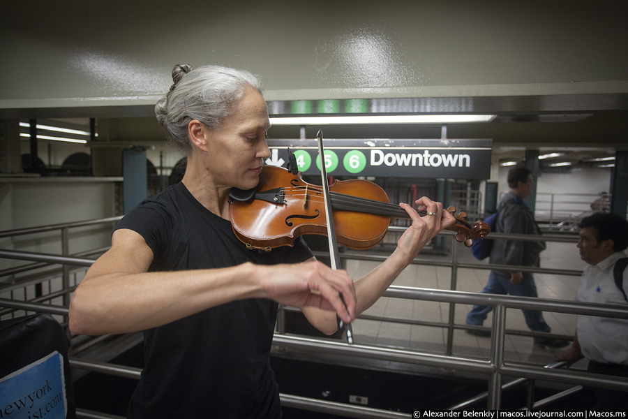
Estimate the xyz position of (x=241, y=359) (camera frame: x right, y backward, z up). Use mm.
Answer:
(-193, -938, -398)

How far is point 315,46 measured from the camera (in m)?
1.96

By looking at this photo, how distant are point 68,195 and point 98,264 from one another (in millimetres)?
4605

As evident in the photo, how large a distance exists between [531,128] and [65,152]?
60.4 feet

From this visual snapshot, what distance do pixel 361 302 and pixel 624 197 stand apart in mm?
4401

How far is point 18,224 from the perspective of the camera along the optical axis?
12.4ft

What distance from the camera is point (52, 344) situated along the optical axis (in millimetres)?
1539

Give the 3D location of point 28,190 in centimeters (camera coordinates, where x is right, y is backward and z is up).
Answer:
(-310, -385, 21)

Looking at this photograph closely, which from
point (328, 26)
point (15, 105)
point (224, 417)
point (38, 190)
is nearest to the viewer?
point (224, 417)

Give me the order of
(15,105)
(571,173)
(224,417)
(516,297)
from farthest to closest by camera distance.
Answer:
(571,173), (15,105), (516,297), (224,417)

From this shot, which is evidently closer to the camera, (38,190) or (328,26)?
(328,26)

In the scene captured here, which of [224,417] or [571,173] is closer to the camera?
[224,417]

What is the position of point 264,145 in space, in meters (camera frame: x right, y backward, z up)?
(-0.13, -0.93, 0.17)

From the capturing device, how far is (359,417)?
1527 mm

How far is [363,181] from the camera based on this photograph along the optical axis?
1.34 meters

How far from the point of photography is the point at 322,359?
121 inches

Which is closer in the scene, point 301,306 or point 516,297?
point 301,306

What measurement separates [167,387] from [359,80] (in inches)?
65.7

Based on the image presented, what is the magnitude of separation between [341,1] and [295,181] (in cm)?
122

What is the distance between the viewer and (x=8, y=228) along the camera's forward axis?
3441mm

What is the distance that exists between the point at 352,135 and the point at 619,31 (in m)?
2.57

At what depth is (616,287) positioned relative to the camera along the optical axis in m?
1.97

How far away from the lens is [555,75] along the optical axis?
67.5 inches
